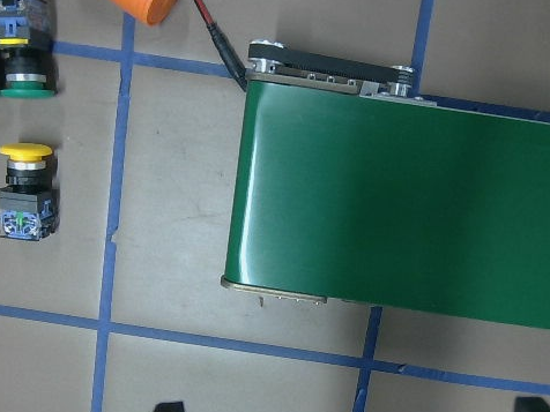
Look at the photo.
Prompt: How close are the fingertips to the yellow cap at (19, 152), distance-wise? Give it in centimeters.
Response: The distance from the fingertips to the yellow cap at (19, 152) is 37.9 centimeters.

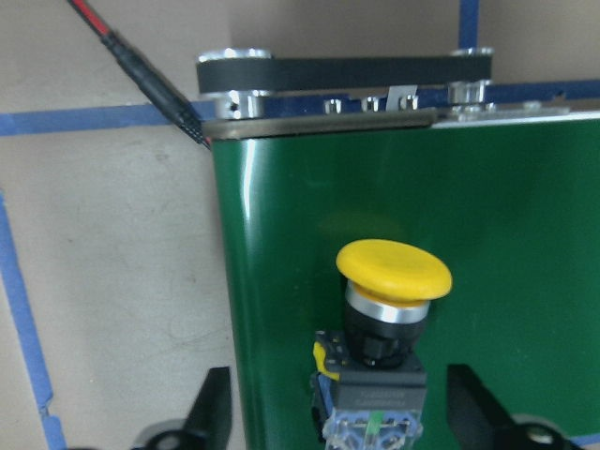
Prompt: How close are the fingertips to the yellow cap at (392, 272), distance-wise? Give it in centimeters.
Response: The distance from the fingertips to the yellow cap at (392, 272) is 4.7 centimeters.

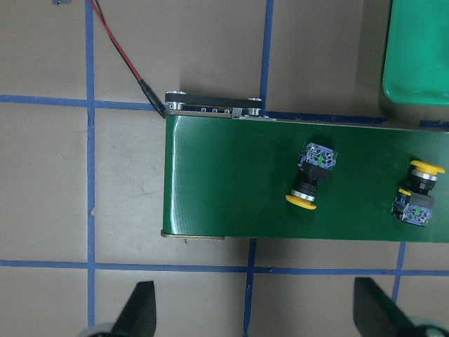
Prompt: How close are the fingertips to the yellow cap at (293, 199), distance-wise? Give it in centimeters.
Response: The distance from the fingertips to the yellow cap at (293, 199) is 24.8 centimeters.

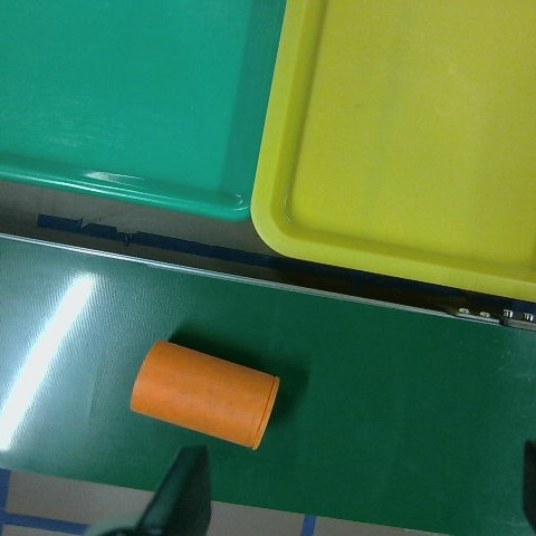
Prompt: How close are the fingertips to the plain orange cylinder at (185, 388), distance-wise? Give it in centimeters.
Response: The distance from the fingertips to the plain orange cylinder at (185, 388) is 18.2 centimeters.

